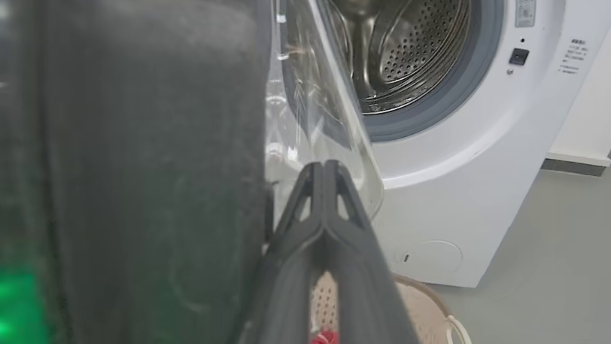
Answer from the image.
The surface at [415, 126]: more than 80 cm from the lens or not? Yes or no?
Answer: no
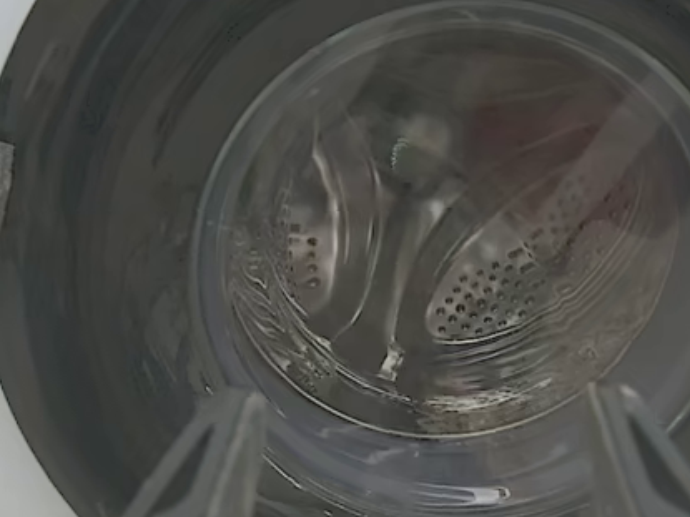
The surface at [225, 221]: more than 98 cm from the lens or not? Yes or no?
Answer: no
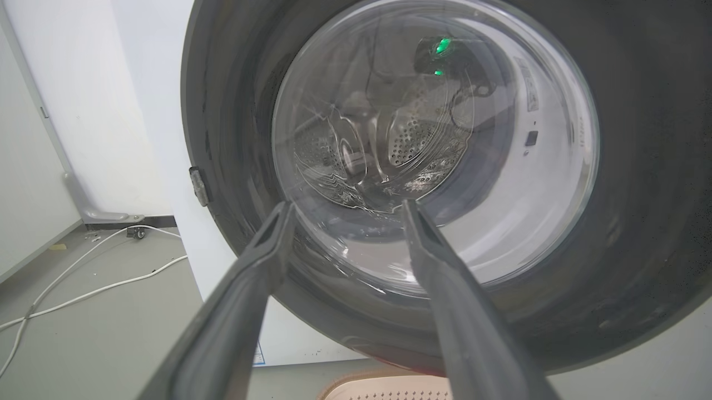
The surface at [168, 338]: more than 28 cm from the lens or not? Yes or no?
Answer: yes
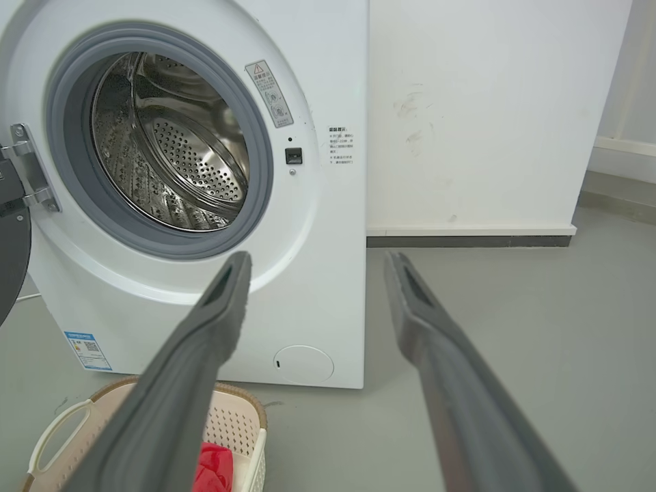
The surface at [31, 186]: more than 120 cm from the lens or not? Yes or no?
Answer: no
